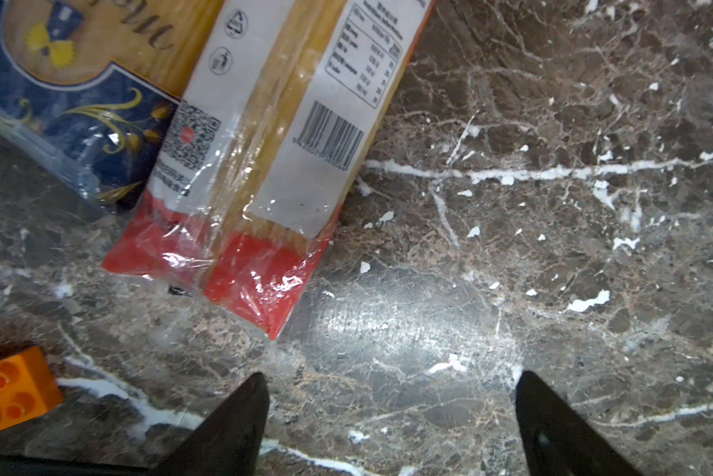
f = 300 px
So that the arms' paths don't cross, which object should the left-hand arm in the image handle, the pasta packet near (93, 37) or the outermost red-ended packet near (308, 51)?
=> the pasta packet
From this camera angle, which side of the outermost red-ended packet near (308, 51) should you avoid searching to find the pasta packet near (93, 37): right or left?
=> right
